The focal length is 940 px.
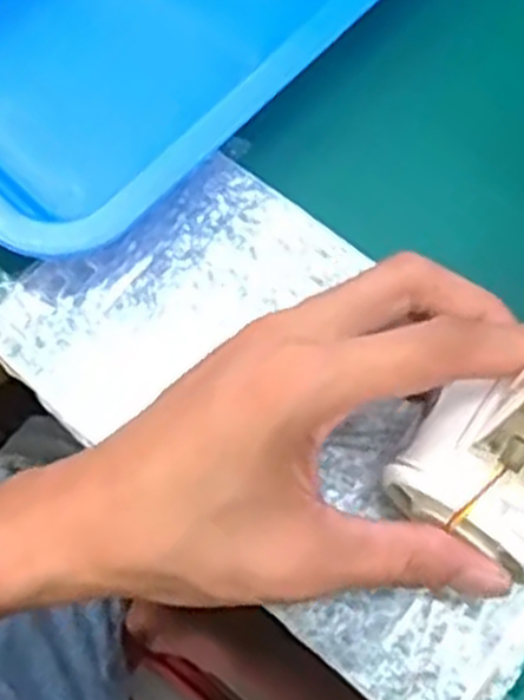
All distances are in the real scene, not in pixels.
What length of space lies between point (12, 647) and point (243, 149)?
0.326m

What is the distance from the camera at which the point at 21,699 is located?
0.525 m

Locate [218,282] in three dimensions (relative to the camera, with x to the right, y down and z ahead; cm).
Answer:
(-1.7, -2.6, 36.0)

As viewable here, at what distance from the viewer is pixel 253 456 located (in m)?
0.274

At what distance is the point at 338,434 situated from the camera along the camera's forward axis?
0.343 m

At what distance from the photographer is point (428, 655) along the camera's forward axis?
1.077 feet

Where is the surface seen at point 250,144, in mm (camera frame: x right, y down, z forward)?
(-5, -85, 379)

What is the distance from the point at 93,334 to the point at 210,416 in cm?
9.2

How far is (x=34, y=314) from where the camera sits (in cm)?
35.5

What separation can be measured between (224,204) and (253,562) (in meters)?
0.144

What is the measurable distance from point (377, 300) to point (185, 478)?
8.2cm

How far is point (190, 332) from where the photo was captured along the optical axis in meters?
0.357

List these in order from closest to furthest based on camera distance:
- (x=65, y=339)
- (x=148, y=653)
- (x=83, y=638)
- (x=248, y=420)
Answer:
1. (x=248, y=420)
2. (x=65, y=339)
3. (x=83, y=638)
4. (x=148, y=653)

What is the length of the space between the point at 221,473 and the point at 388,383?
2.16 inches

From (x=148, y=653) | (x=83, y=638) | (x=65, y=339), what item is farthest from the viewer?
(x=148, y=653)

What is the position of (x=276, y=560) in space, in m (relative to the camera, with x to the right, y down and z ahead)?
(0.004, 0.061, 0.286)

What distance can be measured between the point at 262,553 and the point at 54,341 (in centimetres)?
12.0

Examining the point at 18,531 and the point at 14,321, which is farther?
the point at 14,321

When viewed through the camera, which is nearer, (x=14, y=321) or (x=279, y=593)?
(x=279, y=593)

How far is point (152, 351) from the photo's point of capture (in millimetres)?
355

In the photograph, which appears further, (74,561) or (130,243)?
(130,243)

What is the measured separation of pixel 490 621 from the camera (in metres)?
0.332

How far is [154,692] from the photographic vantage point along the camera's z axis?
1062mm
